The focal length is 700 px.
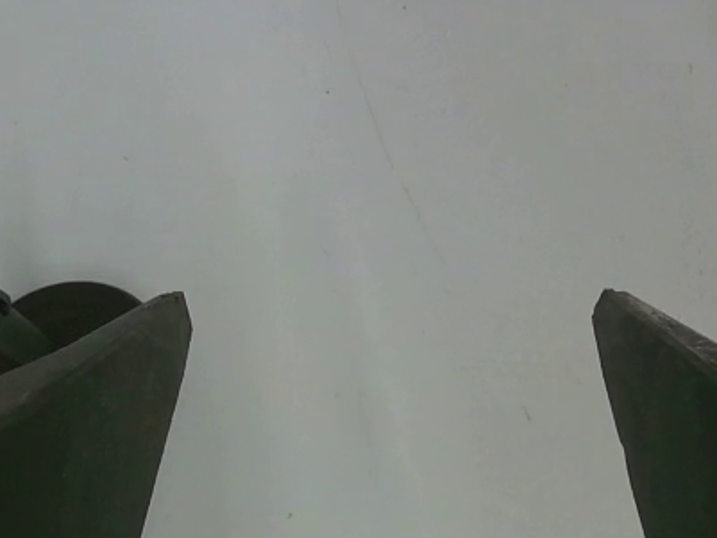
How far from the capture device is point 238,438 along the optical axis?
414mm

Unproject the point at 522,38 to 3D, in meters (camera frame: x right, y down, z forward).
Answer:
(0.131, -0.183, 0.536)

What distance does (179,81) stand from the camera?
0.49 metres

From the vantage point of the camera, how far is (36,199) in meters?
0.45

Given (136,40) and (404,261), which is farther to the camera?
(136,40)

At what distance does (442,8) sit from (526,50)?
0.247 ft

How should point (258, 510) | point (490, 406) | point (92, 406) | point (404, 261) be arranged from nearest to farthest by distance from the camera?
point (92, 406)
point (258, 510)
point (490, 406)
point (404, 261)

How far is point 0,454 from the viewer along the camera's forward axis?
8.6 centimetres

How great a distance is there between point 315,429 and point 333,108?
8.81 inches

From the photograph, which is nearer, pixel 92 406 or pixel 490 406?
pixel 92 406

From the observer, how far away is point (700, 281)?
1.554ft

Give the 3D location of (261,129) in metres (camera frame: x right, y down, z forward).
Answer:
(-0.067, -0.098, 0.487)

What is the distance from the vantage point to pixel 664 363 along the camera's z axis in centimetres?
11.0

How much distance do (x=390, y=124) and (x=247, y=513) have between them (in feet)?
0.89

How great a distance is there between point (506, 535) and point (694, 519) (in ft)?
1.08

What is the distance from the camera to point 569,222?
1.580 feet

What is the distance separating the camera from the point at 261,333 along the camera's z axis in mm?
437

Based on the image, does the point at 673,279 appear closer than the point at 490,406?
No

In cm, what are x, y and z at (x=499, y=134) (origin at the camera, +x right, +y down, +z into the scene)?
(10.4, -9.8, 50.2)

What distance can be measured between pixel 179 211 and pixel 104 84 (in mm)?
113

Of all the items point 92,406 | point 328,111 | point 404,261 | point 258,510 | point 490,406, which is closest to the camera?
point 92,406

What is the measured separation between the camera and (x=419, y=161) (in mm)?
488

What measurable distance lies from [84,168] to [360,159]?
0.18m
